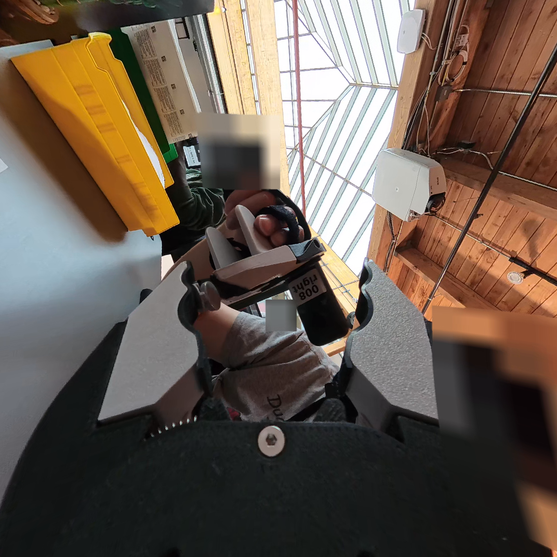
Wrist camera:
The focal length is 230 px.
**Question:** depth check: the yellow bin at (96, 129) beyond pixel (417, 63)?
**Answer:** No

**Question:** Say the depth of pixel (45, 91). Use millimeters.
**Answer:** Its depth is about 316 mm.

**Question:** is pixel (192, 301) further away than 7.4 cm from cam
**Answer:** Yes

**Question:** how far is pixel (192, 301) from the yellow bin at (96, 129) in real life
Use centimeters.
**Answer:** The distance is about 42.1 cm.

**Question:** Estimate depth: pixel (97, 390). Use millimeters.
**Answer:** I'd say 64 mm.

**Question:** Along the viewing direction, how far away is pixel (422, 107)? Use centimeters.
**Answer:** It's roughly 219.7 cm from the lens.

